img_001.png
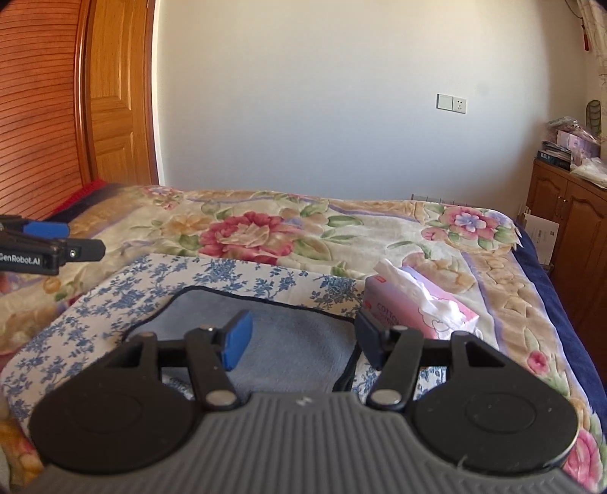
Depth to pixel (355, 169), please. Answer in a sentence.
The depth is 1.54 metres.
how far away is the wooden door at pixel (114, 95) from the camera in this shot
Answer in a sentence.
It's roughly 1.25 metres from the lens.
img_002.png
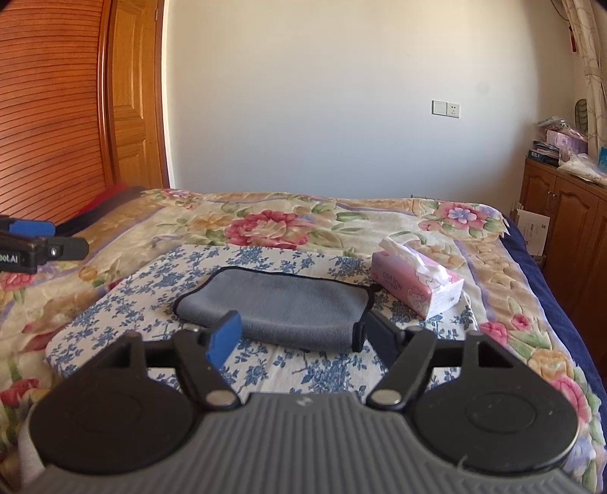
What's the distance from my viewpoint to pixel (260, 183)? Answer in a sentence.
I'd say 1.85 metres.
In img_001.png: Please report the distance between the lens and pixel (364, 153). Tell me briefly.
1.49 metres, roughly.
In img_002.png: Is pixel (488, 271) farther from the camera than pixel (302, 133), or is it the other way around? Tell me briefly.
Probably pixel (302, 133).
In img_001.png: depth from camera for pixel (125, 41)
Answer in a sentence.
I'd say 1.15 metres.
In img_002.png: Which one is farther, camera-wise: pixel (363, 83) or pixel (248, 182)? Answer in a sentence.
Pixel (248, 182) lies farther out.
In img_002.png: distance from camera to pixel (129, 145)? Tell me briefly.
Roughly 1.49 metres from the viewpoint.
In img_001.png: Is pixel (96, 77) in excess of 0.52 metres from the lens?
Yes.
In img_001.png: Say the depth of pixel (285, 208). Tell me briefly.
0.84 metres.
